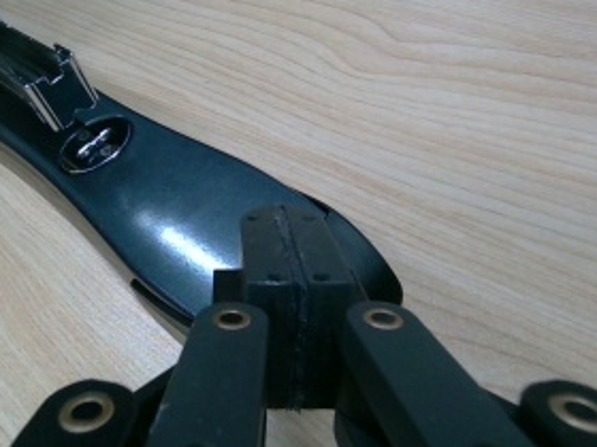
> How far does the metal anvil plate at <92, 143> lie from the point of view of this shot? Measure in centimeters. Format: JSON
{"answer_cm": 14.8}
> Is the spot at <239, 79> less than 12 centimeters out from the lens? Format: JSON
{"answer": false}
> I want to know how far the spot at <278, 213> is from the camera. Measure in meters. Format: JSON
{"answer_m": 0.098}
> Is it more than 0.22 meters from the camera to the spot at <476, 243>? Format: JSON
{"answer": false}
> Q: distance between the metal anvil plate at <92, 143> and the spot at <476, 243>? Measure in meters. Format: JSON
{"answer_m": 0.123}
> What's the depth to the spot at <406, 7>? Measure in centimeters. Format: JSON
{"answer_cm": 21.3}
